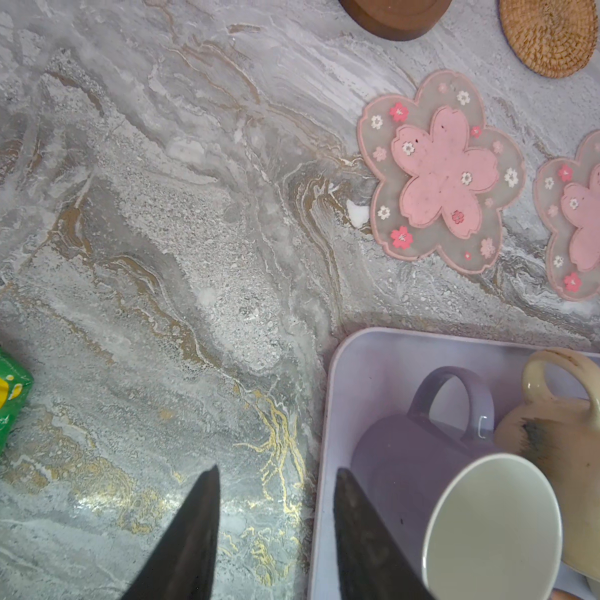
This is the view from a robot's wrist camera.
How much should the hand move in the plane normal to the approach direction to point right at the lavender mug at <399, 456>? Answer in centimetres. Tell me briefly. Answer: You'd move 7.5 cm right and 8.6 cm down.
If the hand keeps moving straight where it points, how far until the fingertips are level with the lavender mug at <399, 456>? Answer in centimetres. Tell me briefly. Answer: Still 7.8 cm.
